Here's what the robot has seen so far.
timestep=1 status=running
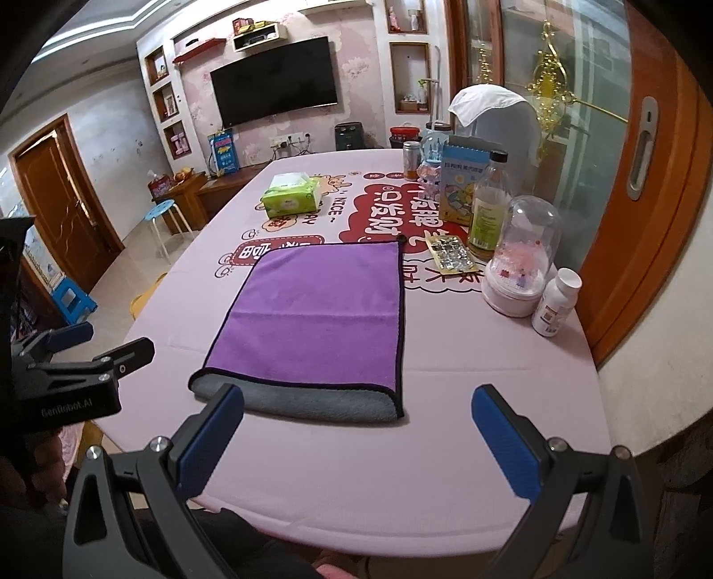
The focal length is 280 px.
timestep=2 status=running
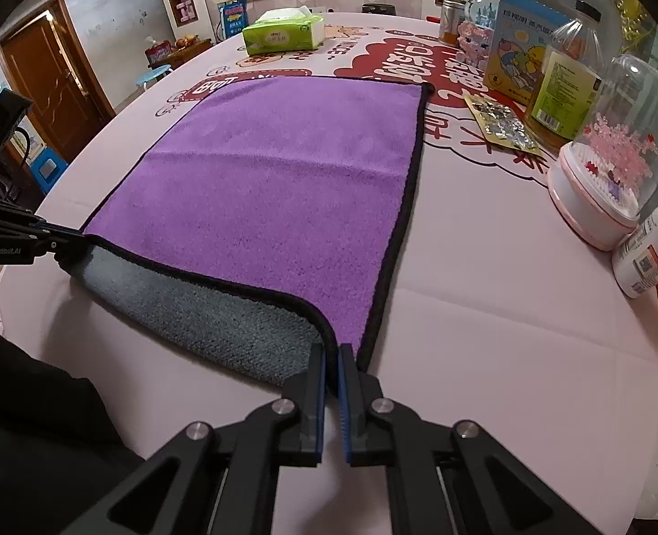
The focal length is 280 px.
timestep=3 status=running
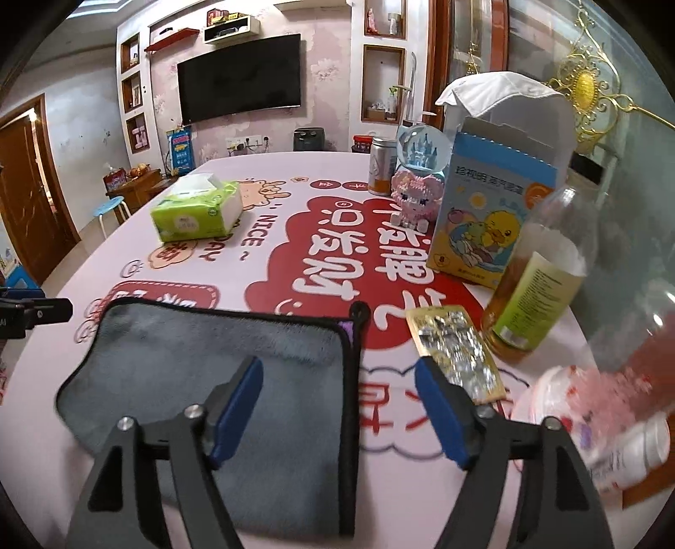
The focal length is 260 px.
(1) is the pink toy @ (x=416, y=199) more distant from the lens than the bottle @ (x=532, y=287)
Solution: yes
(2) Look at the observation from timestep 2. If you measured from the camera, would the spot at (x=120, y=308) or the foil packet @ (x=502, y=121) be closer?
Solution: The spot at (x=120, y=308), I think.
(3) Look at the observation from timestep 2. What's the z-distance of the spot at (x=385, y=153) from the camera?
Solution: The camera is 21.4cm from the spot at (x=385, y=153).
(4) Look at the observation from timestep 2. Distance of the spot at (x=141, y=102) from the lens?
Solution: Around 37.7cm.
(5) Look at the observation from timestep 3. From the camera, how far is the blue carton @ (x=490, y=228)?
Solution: It's roughly 24.9cm from the lens.
